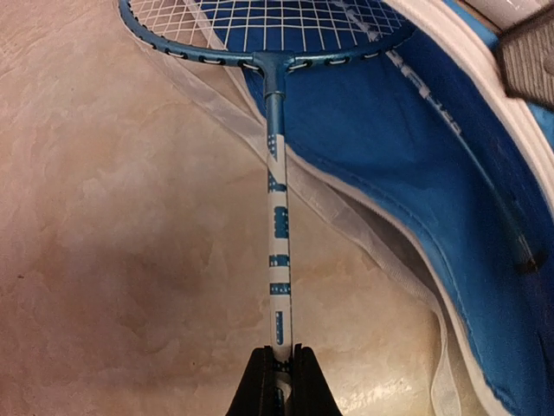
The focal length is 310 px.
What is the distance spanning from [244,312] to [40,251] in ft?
0.459

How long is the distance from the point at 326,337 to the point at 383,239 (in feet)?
0.225

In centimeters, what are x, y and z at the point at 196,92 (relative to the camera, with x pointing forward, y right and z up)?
(19.7, -5.6, 8.0)

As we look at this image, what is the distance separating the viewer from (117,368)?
0.145 meters

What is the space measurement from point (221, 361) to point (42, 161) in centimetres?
18.2

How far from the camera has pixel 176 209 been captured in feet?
0.570

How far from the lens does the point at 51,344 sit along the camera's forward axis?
142 millimetres

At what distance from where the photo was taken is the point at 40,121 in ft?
0.592

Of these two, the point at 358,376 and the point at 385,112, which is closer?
the point at 358,376

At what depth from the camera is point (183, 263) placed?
0.543 ft

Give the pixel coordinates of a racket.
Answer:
(277, 225)

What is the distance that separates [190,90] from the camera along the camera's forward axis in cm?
19.7

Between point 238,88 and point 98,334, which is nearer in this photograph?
point 98,334

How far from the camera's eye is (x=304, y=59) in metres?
0.117

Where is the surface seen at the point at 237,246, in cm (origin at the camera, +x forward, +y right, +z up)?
(17.1, -2.3, -2.1)

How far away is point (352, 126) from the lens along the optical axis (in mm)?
185

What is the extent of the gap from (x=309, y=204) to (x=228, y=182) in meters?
0.050

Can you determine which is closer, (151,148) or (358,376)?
(358,376)
